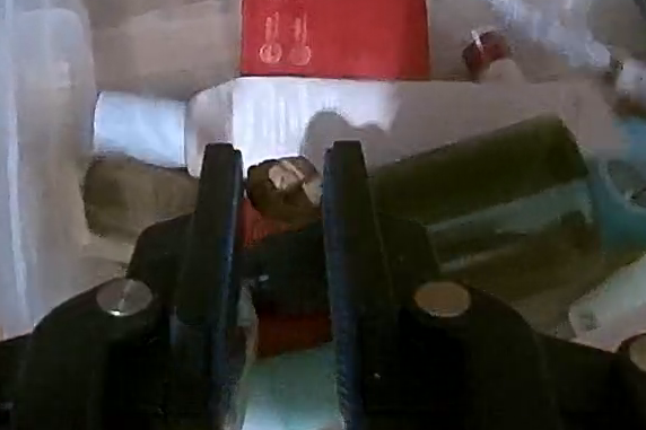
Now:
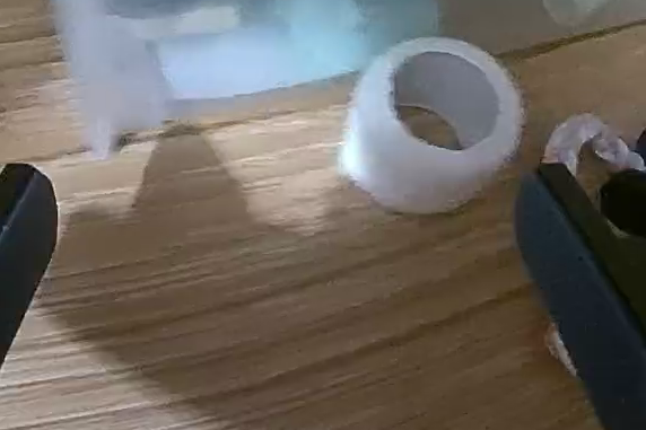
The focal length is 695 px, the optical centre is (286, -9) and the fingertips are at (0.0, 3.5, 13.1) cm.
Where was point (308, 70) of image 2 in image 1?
[316, 425]
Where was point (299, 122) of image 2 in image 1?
out of view
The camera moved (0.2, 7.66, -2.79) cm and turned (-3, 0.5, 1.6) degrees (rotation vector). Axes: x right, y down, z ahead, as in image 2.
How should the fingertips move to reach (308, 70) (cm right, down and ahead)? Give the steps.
In image 1: (316, 425)
Lens distortion: too large to triangulate
Depth by eye ≈ 16.3 cm
Right of the camera = (x − centre x) × depth / focal length = (308 − 286) × 16.3 / 695 = 0.5 cm
Down from the camera = (y − centre y) × depth / focal length = (70 − (-9)) × 16.3 / 695 = 1.9 cm
Offset = (right, down, depth) − fingertips = (0.5, 1.9, 16.3) − (0.0, 3.5, 13.1) = (0.5, -1.6, 3.2) cm
Between the fingers? no
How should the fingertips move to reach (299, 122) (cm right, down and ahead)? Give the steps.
In image 1: out of view, so can't triangulate
Depth by eye ≈ 17.2 cm
Right of the camera = (x − centre x) × depth / focal length = (299 − 286) × 17.2 / 695 = 0.3 cm
Down from the camera = (y − centre y) × depth / focal length = (122 − (-9)) × 17.2 / 695 = 3.2 cm
Offset = (right, down, depth) − fingertips = (0.3, 3.2, 17.2) − (0.0, 3.5, 13.1) = (0.3, -0.3, 4.1) cm
Between the fingers? no
